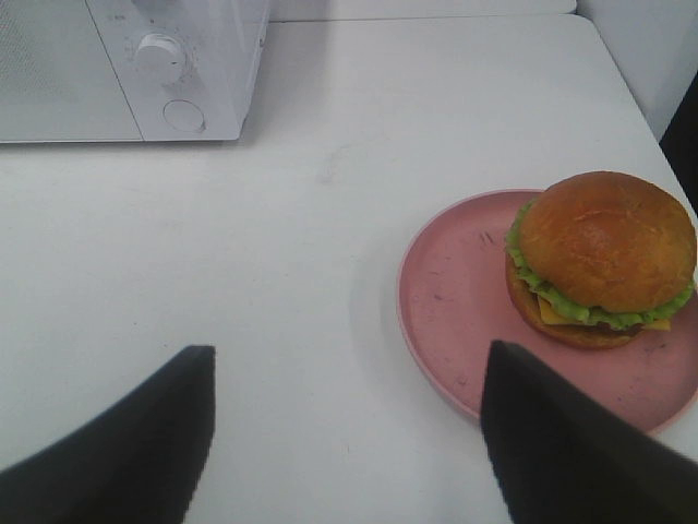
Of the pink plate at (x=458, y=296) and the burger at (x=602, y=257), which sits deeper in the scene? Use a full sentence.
Of the pink plate at (x=458, y=296) and the burger at (x=602, y=257), the more remote from the camera is the pink plate.
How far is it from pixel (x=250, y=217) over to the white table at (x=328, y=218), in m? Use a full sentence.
Measured point to point, pixel (x=250, y=217) and the white table at (x=328, y=218) are 0.069 meters apart.
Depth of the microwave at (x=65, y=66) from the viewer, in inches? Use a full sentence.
The distance between the lens and the microwave at (x=65, y=66) is 18.2 inches.
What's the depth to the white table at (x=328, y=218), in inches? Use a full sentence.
The camera sees the white table at (x=328, y=218) at a depth of 18.6 inches.
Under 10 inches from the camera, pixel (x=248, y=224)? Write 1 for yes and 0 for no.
0
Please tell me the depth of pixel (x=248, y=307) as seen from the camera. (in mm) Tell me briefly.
The z-distance from the camera to pixel (x=248, y=307) is 419 millimeters.
